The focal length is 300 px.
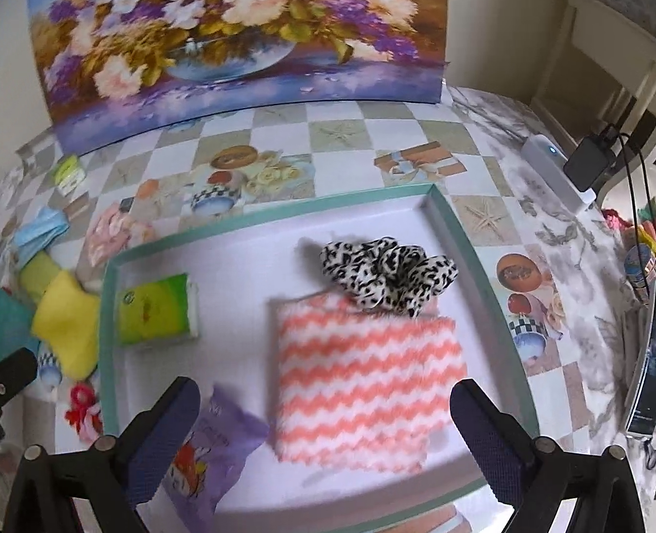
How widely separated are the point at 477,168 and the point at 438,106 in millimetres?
127

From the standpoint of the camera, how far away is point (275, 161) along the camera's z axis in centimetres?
29.4

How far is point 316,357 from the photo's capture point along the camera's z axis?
6.79 inches

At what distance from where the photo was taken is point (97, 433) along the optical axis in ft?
0.478

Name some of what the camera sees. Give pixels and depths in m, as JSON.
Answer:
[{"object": "matt cardboard tray", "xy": [479, 259], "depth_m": 0.206}]

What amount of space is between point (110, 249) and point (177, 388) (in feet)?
0.672

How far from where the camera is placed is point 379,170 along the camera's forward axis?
11.31 inches

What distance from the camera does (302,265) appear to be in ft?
0.768

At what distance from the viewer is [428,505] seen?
0.131 m

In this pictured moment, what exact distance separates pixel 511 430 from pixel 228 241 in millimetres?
230

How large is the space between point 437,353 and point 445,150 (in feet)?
0.772

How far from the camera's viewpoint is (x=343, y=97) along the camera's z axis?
0.352 metres

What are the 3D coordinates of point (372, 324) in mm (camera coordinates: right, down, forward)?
(28, 37, 187)

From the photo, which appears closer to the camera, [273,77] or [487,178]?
[487,178]

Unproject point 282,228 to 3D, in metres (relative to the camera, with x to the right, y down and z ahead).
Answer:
(-0.037, -0.032, 0.245)

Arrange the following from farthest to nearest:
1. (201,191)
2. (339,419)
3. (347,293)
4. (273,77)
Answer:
(273,77)
(201,191)
(347,293)
(339,419)

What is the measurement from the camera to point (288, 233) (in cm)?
24.8
